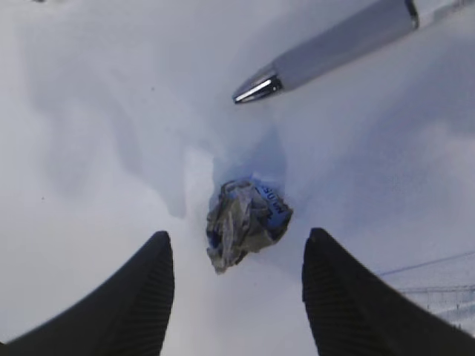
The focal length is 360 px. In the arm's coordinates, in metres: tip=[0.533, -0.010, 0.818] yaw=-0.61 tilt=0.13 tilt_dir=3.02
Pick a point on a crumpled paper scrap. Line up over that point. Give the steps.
Crumpled paper scrap: at (245, 223)
Going straight down, the gripper lands at: (236, 230)
Offset right in the picture: about 0.002 m
Offset up in the picture: about 0.002 m
Picture right, in the arm's axes = (cos(yaw), sin(yaw)) = (cos(-0.61), sin(-0.61)) = (0.820, -0.573)
Picture up, in the arm's axes = (-sin(yaw), cos(yaw)) = (0.573, 0.820)
Move = offset right * picture right + offset up * picture up = 0.002 * (0.820, -0.573) + 0.002 * (0.573, 0.820) = (0.003, 0.000) m
Target = tip + move = (0.533, -0.010) + (0.003, 0.000) = (0.536, -0.010) m
Length of the move = sqrt(0.003^2 + 0.000^2) = 0.003 m
Lined up to begin with (within 0.02 m)? 0.003 < 0.02, so yes
